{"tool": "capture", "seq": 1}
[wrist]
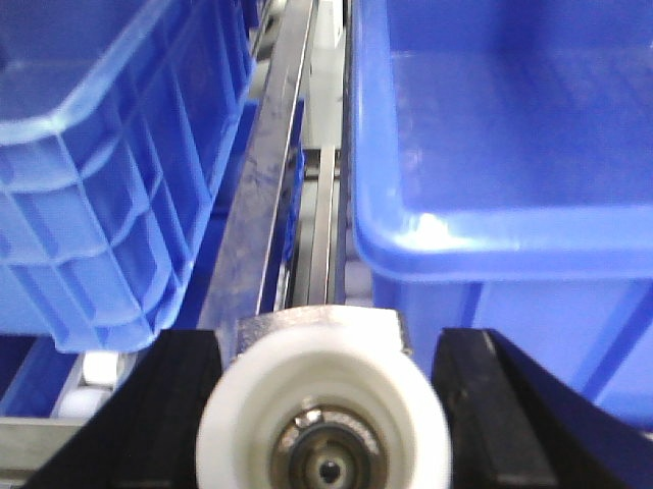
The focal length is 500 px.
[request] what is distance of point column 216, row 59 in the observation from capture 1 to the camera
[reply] Around 19.1 inches
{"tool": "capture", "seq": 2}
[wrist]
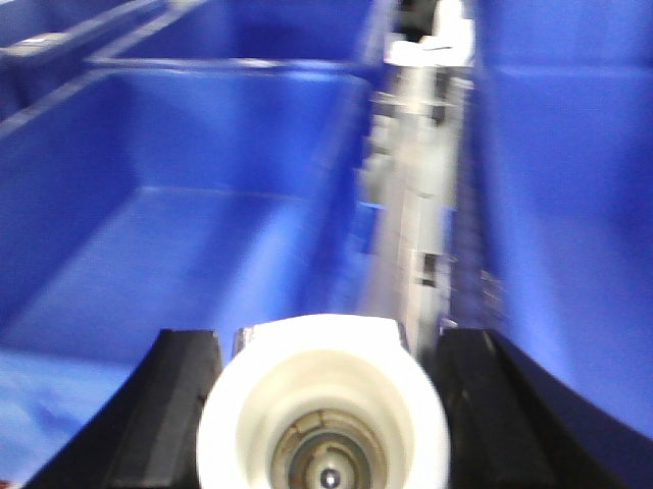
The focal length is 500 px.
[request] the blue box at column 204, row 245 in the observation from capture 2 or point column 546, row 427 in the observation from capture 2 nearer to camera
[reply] Point column 546, row 427 in the observation from capture 2
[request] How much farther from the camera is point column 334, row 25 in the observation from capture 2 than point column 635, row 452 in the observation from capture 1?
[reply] 37.4 inches
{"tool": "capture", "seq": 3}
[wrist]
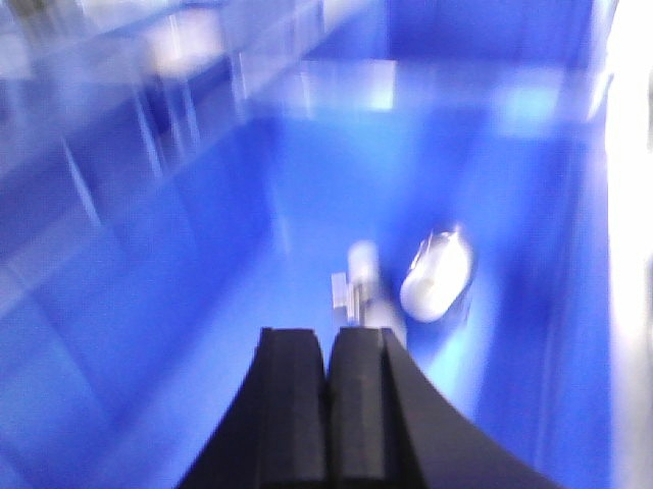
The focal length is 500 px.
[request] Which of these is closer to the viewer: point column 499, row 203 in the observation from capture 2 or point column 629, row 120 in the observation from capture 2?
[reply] Point column 499, row 203 in the observation from capture 2
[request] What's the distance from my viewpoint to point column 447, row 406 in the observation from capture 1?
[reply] Around 3.7 inches
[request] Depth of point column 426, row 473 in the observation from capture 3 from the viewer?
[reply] Around 2.6 inches
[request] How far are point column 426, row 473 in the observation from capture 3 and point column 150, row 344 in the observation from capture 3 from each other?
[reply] Around 13.3 inches
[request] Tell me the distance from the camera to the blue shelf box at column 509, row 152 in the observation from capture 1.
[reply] Around 17.3 inches
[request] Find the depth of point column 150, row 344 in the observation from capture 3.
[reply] Around 14.5 inches
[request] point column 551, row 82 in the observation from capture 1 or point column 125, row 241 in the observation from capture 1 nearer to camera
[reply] Point column 125, row 241 in the observation from capture 1
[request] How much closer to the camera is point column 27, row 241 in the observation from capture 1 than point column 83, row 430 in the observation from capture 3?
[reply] 3.2 inches
